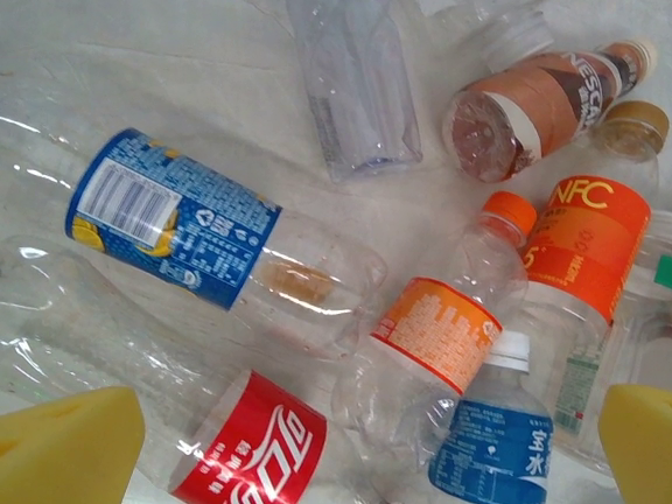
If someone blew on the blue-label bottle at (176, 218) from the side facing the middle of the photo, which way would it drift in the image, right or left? left
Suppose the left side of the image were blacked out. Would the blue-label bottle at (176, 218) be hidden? yes
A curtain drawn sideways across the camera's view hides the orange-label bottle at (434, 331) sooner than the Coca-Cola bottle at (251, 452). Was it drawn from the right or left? right
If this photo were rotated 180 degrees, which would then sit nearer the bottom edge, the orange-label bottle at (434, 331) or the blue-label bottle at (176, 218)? the blue-label bottle
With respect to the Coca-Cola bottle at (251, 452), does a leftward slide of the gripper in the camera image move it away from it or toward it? toward it
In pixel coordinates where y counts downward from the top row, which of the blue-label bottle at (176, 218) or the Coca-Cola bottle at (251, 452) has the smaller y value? the blue-label bottle
